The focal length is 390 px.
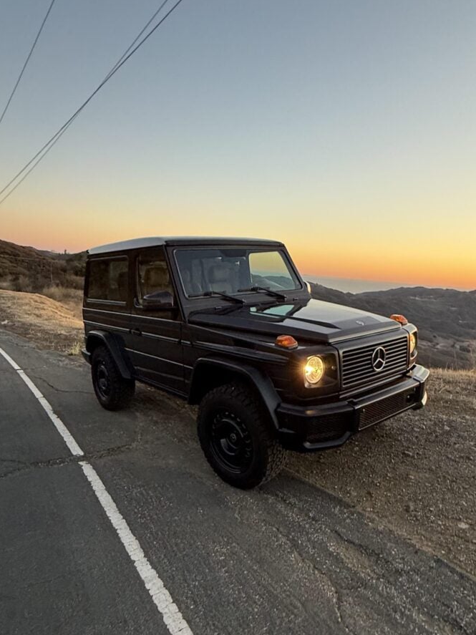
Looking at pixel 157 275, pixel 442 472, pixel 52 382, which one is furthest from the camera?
pixel 52 382

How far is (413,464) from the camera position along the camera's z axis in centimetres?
368

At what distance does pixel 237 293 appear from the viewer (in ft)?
14.0

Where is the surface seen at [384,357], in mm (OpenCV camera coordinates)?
(1272, 349, 3379)

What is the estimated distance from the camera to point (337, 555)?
255 centimetres

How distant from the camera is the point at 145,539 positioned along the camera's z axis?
2779 mm

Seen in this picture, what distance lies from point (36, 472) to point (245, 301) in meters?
2.64

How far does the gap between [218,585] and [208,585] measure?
6 cm

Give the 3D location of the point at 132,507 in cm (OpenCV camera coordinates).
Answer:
(-86, 155, 319)

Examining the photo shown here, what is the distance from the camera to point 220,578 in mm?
2403

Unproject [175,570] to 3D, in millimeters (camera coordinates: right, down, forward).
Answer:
(-402, 1614, 2478)

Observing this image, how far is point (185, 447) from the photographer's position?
170 inches

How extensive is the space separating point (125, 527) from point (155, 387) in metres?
1.87

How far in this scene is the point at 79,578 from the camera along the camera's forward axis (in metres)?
2.44

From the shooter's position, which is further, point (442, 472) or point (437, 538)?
point (442, 472)

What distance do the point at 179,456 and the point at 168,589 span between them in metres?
1.78

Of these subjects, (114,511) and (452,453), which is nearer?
(114,511)

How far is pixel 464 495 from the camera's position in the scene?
318 centimetres

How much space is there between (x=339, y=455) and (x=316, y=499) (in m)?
0.81

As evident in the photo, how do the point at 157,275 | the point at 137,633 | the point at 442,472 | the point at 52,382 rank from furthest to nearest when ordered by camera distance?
1. the point at 52,382
2. the point at 157,275
3. the point at 442,472
4. the point at 137,633

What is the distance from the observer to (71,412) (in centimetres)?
547

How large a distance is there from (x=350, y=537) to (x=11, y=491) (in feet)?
9.46

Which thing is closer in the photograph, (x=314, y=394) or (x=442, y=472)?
(x=314, y=394)
